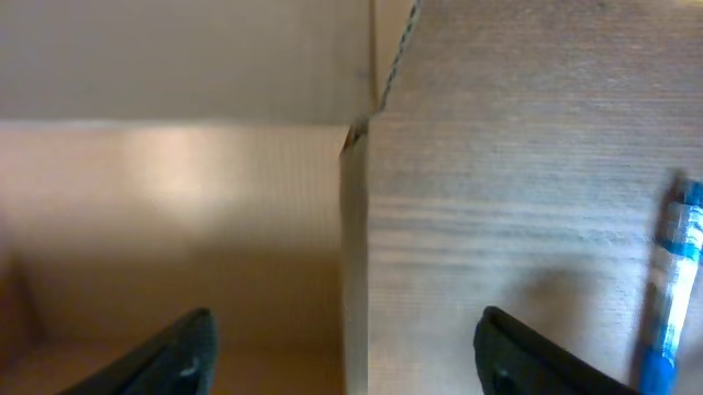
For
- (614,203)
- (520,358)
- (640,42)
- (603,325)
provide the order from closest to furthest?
(520,358)
(640,42)
(614,203)
(603,325)

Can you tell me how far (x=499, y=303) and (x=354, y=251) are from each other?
7.9cm

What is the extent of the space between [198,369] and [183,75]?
4.78 inches

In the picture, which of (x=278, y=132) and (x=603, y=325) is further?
(x=603, y=325)

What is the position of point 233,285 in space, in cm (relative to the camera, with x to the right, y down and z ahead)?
(-6.2, 4.5, 18.4)

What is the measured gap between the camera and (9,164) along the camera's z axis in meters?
0.170

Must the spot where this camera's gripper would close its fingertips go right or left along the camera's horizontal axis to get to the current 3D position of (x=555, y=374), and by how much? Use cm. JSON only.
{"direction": "right", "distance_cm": 3.6}

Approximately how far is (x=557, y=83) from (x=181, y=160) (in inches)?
6.59

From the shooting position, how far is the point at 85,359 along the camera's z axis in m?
0.203

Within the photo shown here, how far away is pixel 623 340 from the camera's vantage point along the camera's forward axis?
0.603 ft

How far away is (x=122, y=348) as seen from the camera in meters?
0.202

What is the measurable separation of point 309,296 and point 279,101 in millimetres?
98

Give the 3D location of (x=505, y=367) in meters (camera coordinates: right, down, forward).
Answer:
(0.034, 0.038, 0.080)

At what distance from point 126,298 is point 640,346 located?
0.898 feet

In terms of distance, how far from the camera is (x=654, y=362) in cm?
18.5

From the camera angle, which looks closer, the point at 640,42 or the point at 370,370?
the point at 640,42

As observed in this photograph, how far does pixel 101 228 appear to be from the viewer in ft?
0.585

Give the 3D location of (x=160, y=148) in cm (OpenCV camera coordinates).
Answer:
(-8.8, -2.3, 16.3)

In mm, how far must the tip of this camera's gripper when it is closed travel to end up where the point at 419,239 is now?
84

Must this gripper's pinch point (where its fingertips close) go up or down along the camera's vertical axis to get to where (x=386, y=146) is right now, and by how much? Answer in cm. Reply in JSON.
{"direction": "up", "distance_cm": 5.7}

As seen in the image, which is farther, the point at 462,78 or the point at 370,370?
the point at 370,370

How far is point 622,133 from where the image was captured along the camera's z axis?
0.151 meters

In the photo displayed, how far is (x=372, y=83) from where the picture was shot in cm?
15.0

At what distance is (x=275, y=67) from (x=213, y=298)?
122 millimetres

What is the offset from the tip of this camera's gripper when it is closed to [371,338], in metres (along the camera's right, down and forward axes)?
(0.011, 0.042, 0.097)

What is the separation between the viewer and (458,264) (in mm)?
175

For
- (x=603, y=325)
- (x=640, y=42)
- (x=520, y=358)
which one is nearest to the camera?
(x=520, y=358)
